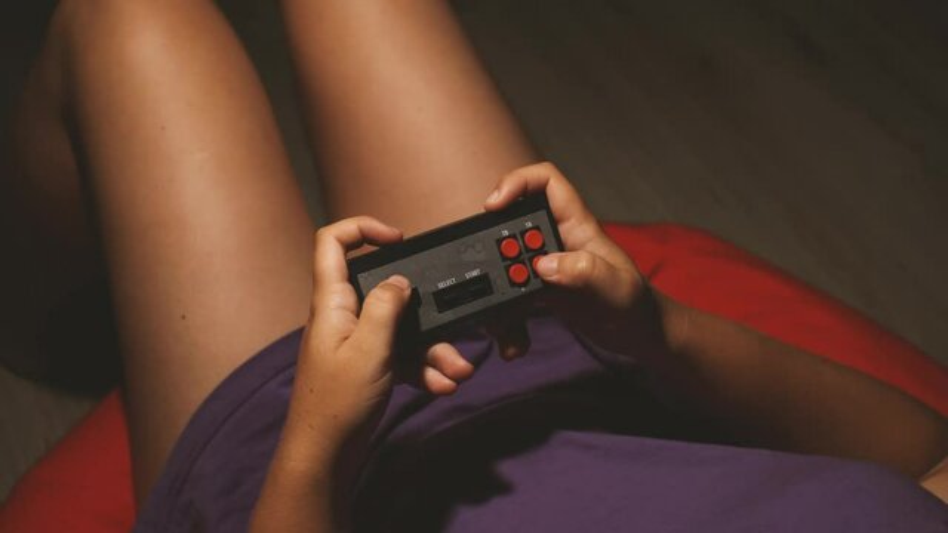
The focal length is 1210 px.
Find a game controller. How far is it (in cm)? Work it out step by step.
Pixel: (464, 265)
Opposite edges: (360, 301), (559, 233)
Size in pixels = sqrt((559 - 360)^2 + (301 - 233)^2) = 210 px
True size: about 12.0 cm
Depth = focal length * true size / size in pixels = 1210 * 12.0 / 210 = 69.1 cm
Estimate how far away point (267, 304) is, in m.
0.82
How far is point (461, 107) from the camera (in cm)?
86.7
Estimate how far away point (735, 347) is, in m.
0.76
